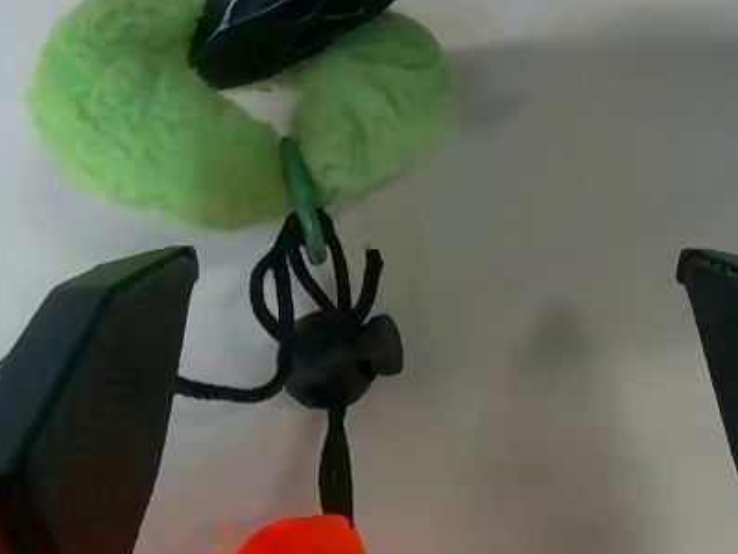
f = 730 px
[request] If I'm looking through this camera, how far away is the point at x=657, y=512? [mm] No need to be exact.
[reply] It's 119 mm away.
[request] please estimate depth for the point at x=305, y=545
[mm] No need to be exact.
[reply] Somewhere near 105 mm.
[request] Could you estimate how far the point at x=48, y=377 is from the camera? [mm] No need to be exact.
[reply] It's 67 mm away.
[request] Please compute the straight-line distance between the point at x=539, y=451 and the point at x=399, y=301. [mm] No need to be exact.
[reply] About 38 mm, straight-line.
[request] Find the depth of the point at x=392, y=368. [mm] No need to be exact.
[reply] 129 mm from the camera.
